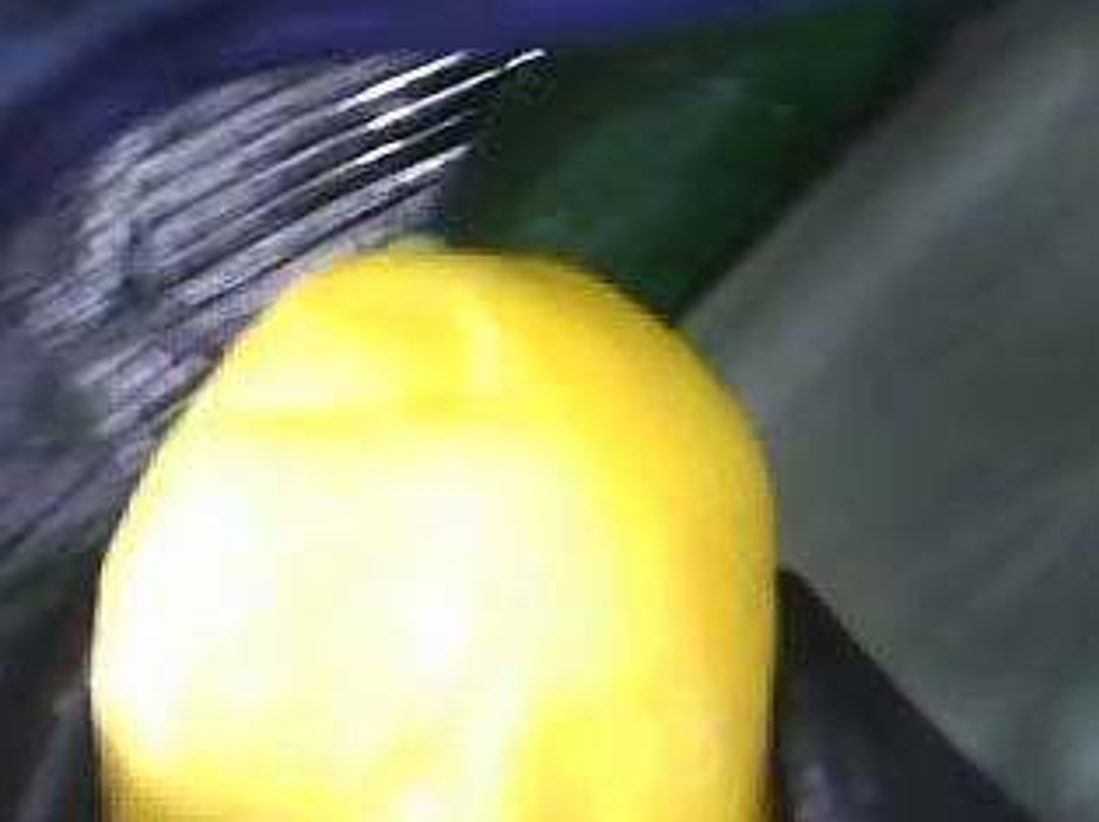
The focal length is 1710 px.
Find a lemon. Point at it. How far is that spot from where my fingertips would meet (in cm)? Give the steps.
Where the fingertips would meet: at (436, 682), depth ≈ 12.1 cm
Lemon: at (439, 739), depth ≈ 8.6 cm
Ahead = object depth − fingertip depth = 8.6 − 12.1 = -3.5 cm
Right of the fingertips ≈ 0.0 cm
Down from the fingertips ≈ -0.5 cm
Total distance = √(ahead² + right² + down²) = √((-3.5)² + 0.0² + (-0.5)²) = 3.5 cm
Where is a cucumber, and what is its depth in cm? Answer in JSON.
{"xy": [673, 141], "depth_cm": 20.7}
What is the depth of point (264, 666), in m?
0.089
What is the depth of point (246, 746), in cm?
8.8
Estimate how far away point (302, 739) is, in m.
0.087
